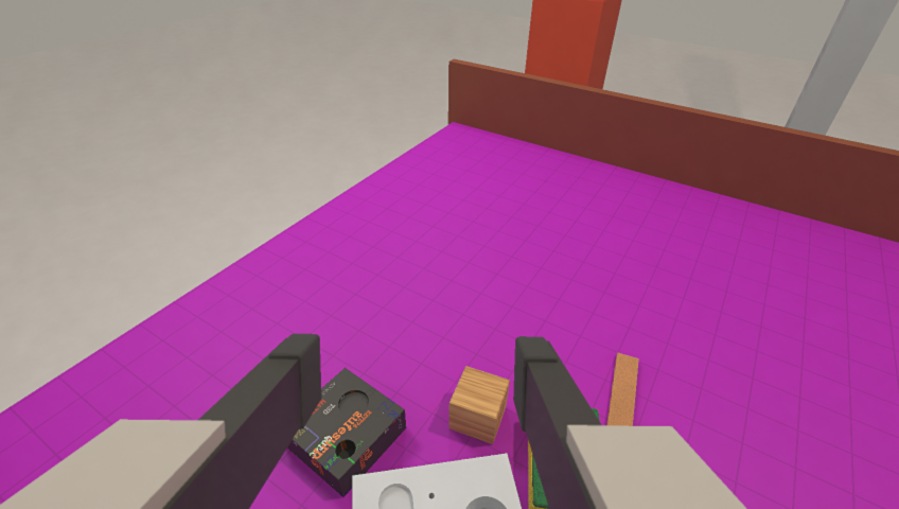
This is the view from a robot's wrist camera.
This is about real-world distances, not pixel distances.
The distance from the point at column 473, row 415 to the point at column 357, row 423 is 10.7 cm.
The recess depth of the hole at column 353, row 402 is 0.4 cm.
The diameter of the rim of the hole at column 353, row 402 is 2.9 cm.
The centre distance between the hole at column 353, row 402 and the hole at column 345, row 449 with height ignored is 4.7 cm.
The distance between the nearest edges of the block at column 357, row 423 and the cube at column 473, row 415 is 4.2 cm.
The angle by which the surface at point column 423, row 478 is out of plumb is 90°.
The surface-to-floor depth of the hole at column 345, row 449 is 1.5 cm.
